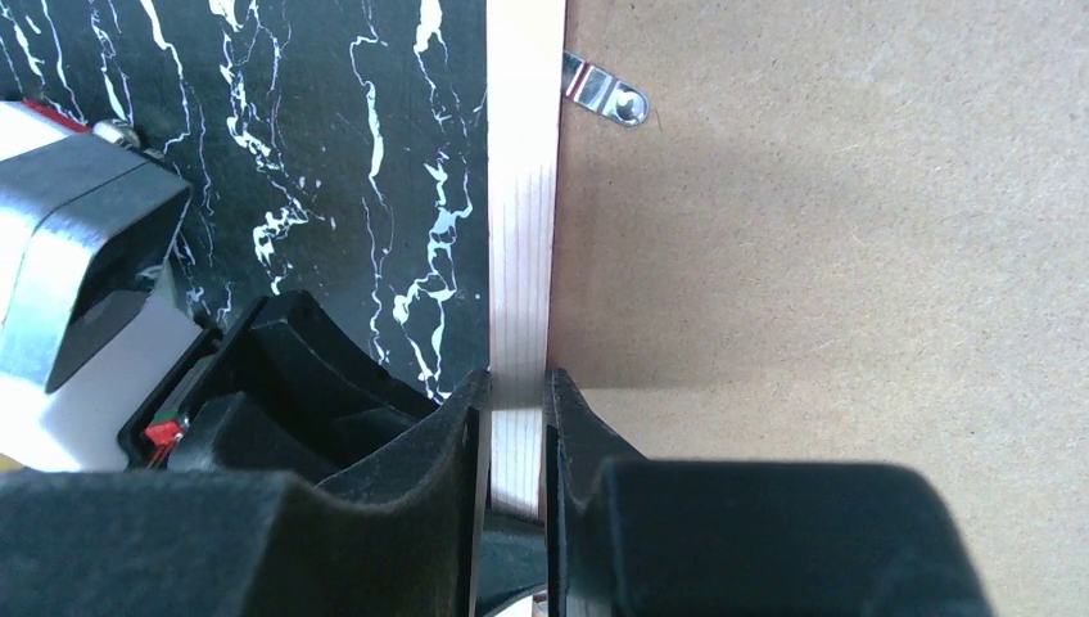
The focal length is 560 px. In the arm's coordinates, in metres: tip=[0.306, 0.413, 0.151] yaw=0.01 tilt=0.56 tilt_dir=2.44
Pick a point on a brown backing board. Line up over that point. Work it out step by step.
Brown backing board: at (822, 283)
Going straight down, the gripper lands at: (520, 374)
Offset right in the image ≈ 0.076 m
Offset up in the image ≈ -0.010 m (as if seen from straight overhead; perspective puts the point's pixel above the landing spot)
Image right, in the arm's axes = (cos(yaw), sin(yaw)) = (cos(0.01), sin(0.01)) = (1.000, 0.010)
Image up, in the arm's axes = (-sin(yaw), cos(yaw)) = (-0.010, 1.000)
Move = offset right × image right + offset up × image up = 0.076 × (1.000, 0.010) + (-0.010) × (-0.010, 1.000) = (0.076, -0.009) m
Target = tip + move = (0.306, 0.413) + (0.076, -0.009) = (0.382, 0.404) m
Length of the move = √(0.076² + (-0.009)²) = 0.077 m
Lined up to begin with (within 0.02 m)? 0.077 ≥ 0.02, so no
